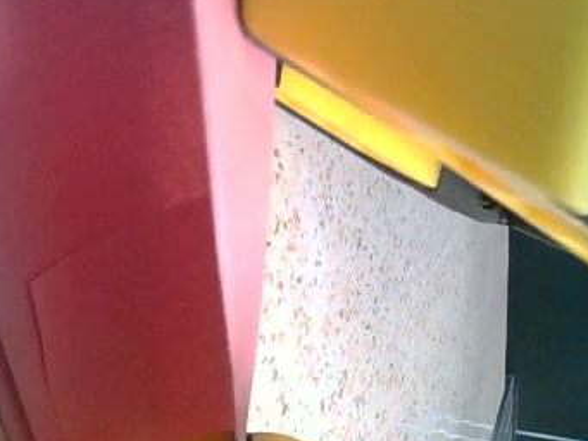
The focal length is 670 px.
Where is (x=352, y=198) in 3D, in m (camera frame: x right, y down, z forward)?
(0.017, -0.006, 0.202)

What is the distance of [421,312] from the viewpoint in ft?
0.97

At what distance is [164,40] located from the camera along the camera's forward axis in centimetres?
6.7

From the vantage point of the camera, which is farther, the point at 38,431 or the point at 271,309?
the point at 271,309

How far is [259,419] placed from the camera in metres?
0.15

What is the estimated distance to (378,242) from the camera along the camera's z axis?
0.23 metres

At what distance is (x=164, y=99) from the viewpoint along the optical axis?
0.07 metres

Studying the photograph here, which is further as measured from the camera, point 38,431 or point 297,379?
point 297,379

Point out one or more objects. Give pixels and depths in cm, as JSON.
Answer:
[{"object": "paper", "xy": [81, 157], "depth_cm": 7.1}]

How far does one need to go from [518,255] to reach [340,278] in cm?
49.7

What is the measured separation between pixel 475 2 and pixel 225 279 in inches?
1.65

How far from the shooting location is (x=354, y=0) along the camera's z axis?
0.07m

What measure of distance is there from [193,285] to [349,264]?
12.4cm

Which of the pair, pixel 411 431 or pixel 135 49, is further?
pixel 411 431

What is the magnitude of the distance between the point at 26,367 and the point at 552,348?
25.75 inches

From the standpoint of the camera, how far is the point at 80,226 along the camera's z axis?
7.5cm

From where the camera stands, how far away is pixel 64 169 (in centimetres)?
7.2

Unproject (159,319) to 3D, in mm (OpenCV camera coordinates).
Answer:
(-17, 12, 82)
